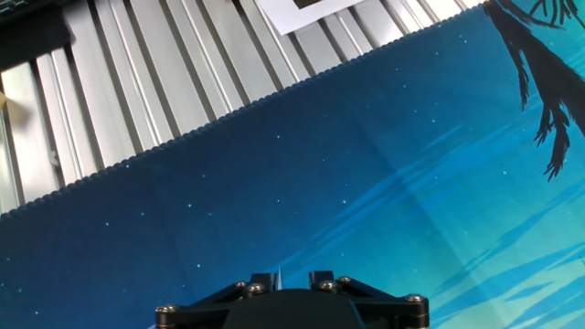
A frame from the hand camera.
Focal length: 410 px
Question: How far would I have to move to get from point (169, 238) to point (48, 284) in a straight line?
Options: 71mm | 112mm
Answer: 112mm

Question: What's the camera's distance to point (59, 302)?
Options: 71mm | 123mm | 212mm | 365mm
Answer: 365mm

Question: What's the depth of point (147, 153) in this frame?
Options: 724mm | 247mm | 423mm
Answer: 423mm

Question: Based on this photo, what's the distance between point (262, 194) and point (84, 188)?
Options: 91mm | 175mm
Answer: 175mm

